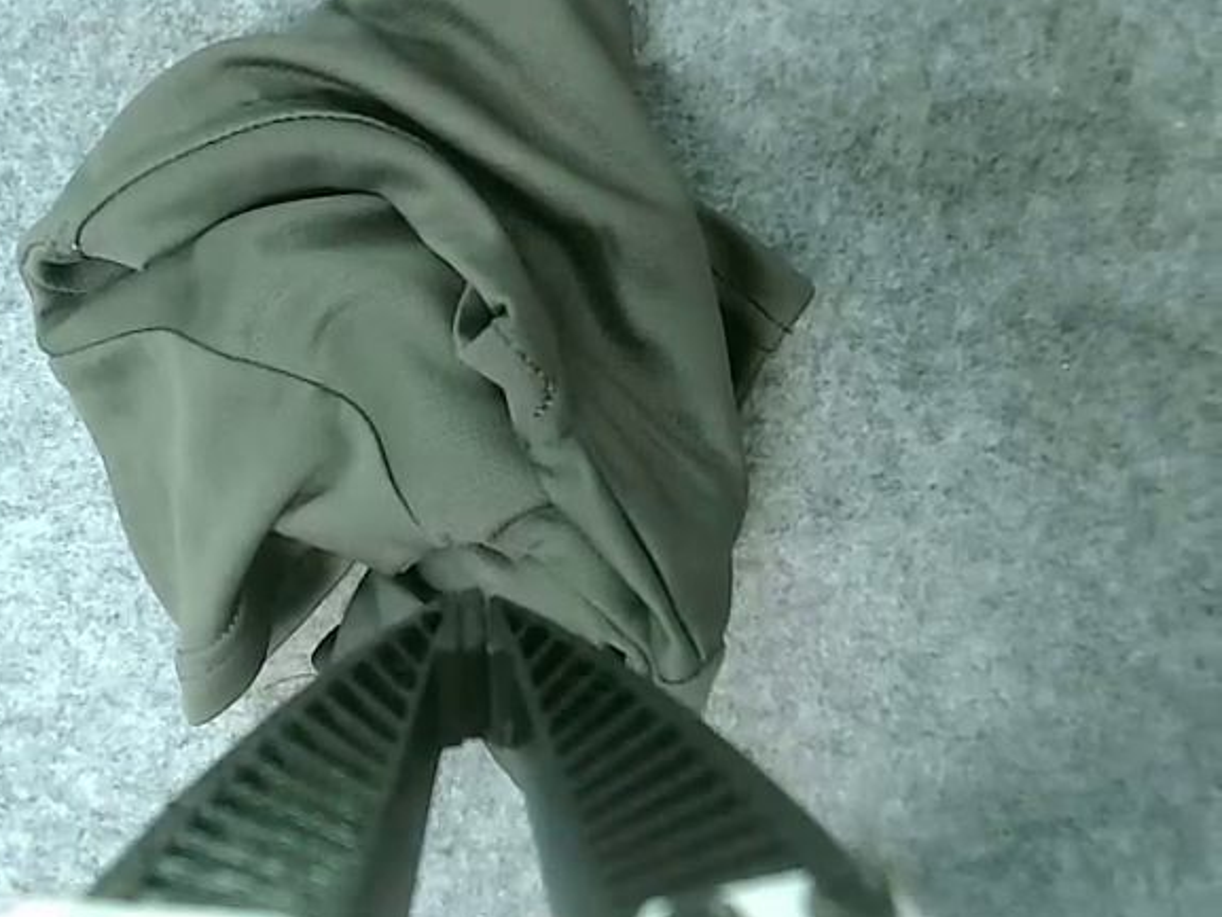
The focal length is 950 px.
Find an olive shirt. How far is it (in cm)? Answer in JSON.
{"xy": [397, 350], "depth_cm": 18.4}
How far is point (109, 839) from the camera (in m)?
0.27
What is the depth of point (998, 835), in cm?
24.2
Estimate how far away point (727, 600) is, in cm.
18.3
